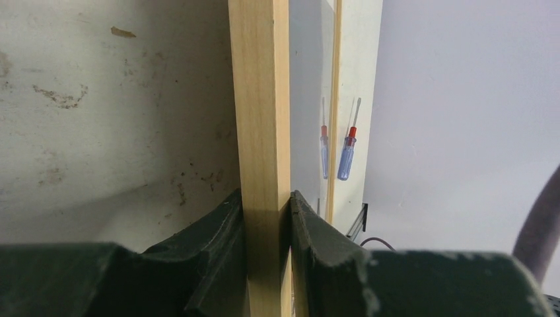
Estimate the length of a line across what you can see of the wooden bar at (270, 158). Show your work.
Physical size ≈ 2.0 cm
Opposite edges: (239, 158), (289, 158)
Size in pixels = 289 - 239 = 50 px
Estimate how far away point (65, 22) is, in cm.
11.3
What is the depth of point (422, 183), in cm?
78.5
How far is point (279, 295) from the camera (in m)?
0.123
